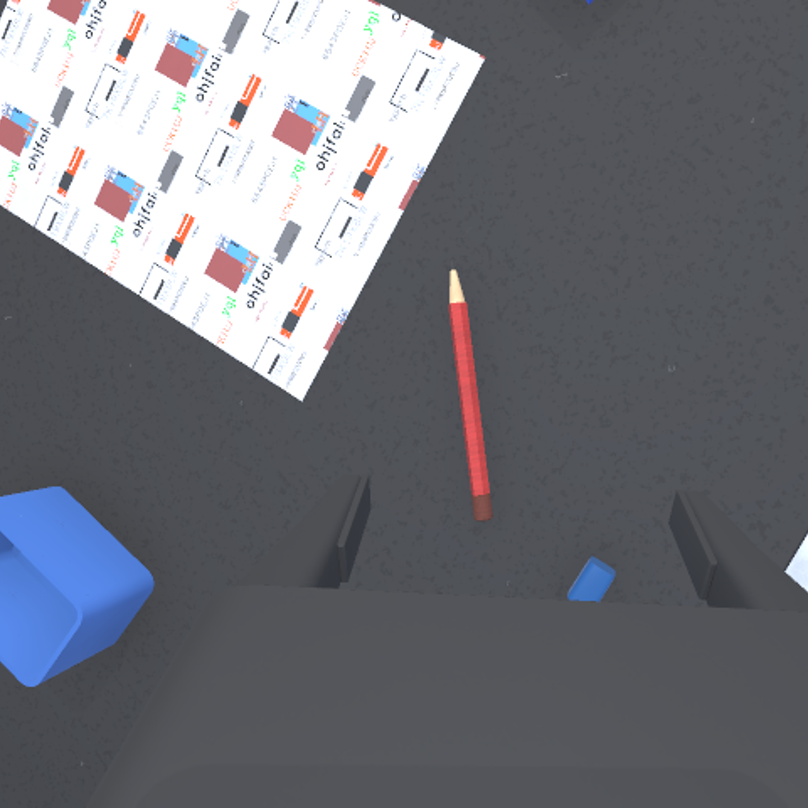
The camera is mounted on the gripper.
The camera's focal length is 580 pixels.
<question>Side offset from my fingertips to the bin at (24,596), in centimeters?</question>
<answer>29 cm left or so.</answer>
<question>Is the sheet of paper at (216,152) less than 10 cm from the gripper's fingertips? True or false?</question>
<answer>false</answer>
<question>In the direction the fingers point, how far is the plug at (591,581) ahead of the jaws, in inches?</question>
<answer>It's 4 in.</answer>
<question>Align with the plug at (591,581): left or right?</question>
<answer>Right for the plug at (591,581).</answer>
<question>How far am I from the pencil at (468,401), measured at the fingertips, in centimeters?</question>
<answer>I'd put it at 17 cm.</answer>
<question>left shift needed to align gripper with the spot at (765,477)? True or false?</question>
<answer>false</answer>
